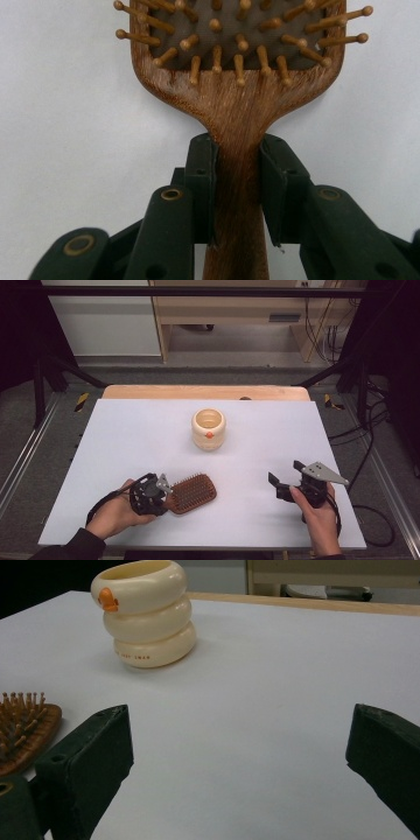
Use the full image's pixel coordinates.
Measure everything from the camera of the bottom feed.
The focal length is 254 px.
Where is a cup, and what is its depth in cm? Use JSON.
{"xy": [146, 613], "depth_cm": 26.0}
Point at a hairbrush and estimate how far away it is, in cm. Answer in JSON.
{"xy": [10, 729], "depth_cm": 20.8}
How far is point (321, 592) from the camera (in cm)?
176.9
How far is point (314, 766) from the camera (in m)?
0.177
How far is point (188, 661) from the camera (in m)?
0.305
